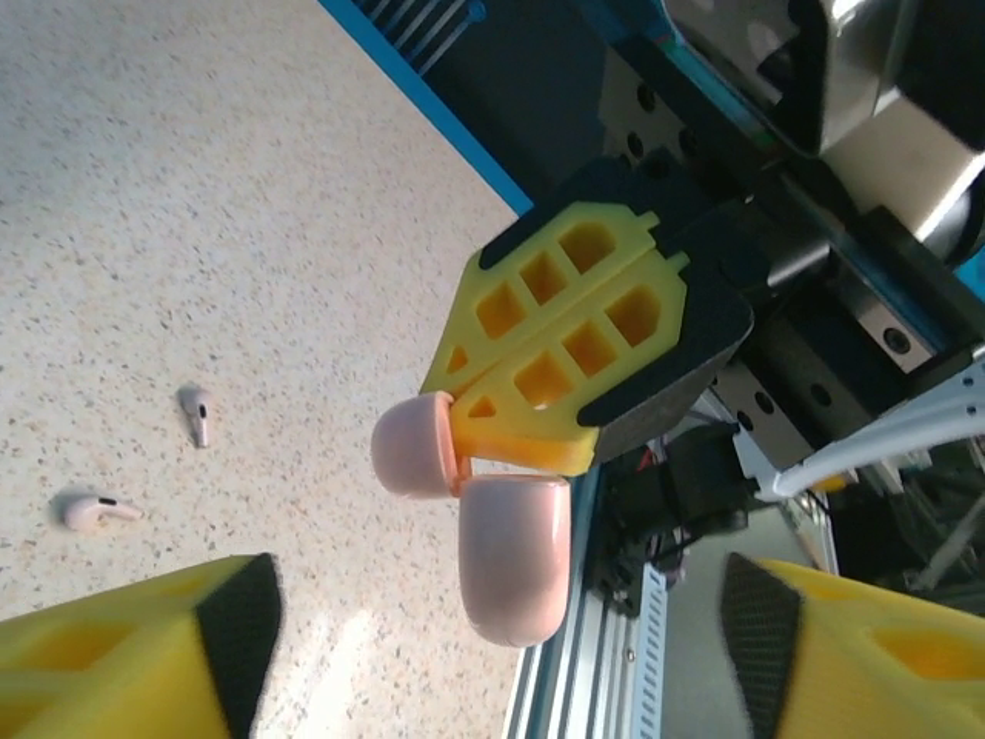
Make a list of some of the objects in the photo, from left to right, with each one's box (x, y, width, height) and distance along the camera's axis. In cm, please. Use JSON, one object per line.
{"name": "white wireless earbud", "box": [63, 496, 80, 35], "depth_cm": 27.1}
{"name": "white wireless earbud", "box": [180, 388, 32, 60], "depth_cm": 32.8}

